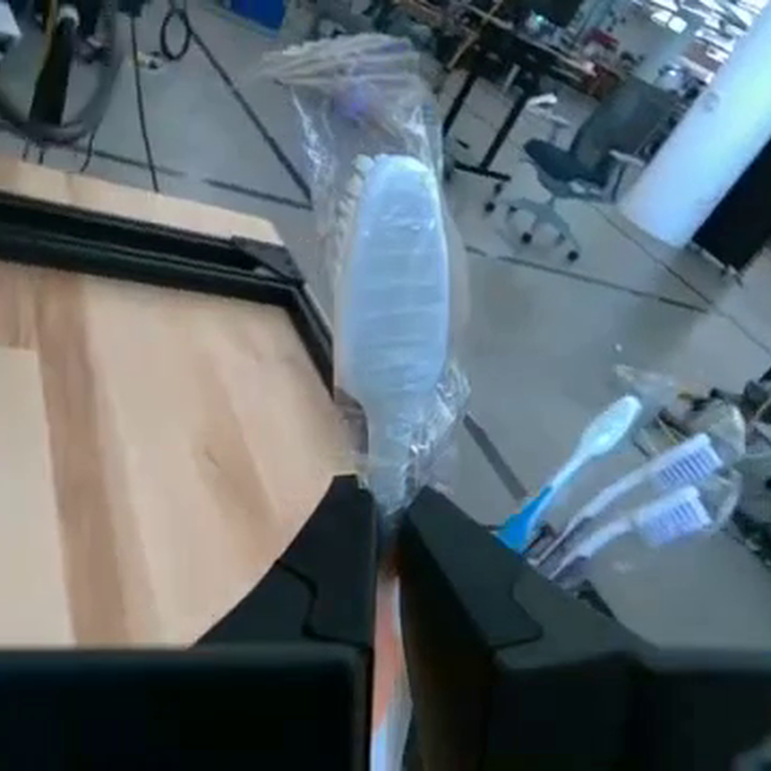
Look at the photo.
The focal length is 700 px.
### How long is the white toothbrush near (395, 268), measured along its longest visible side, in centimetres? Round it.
approximately 5 centimetres

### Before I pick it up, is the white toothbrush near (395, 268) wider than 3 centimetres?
no

